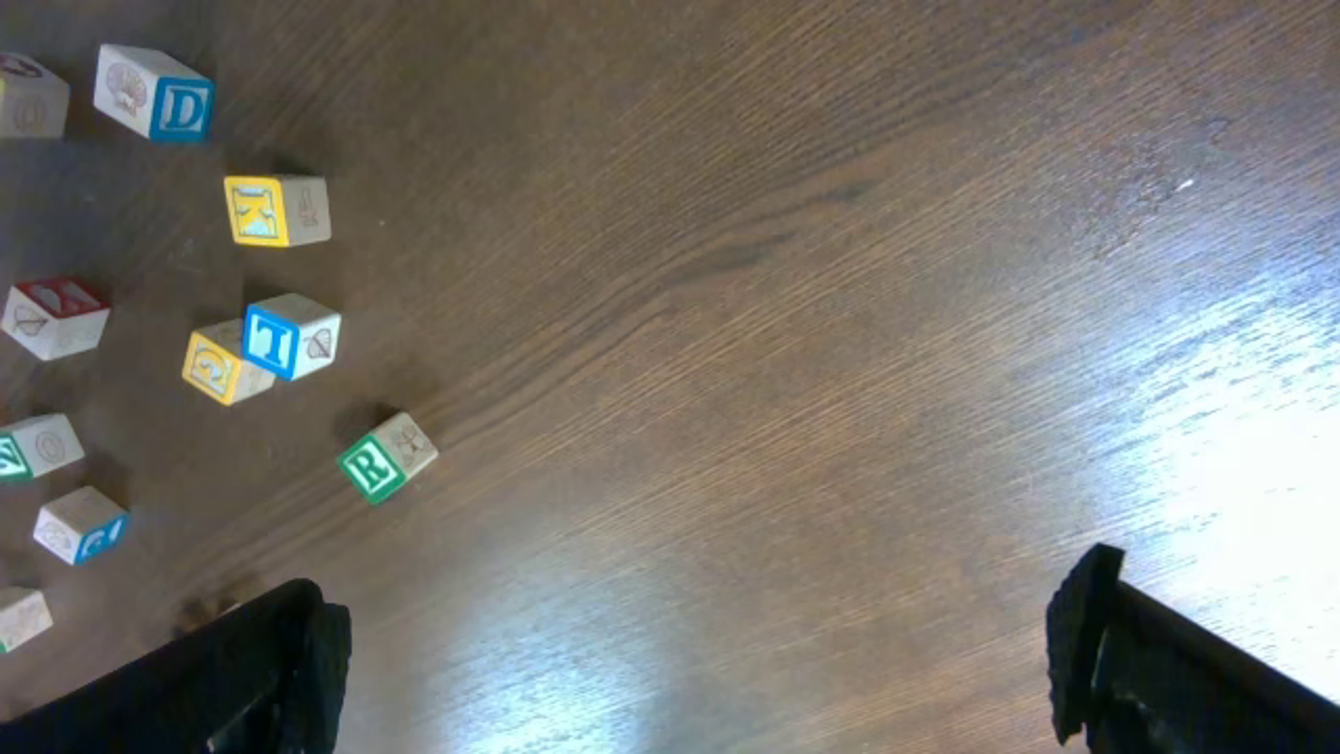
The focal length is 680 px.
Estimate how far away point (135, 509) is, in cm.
43.4
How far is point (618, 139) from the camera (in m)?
0.292
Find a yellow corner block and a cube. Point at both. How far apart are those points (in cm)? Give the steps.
Yellow corner block: pixel (258, 220), depth ≈ 31.0 cm
Cube: pixel (388, 457), depth ≈ 33.7 cm
Difference across the image ≈ 12.2 cm
Depth difference = 33.7 − 31.0 = 2.7 cm
Straight-line distance = √(difference across the image² + depth difference²) = √(12.2² + 2.7²) = 12.5 cm
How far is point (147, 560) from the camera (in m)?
0.446
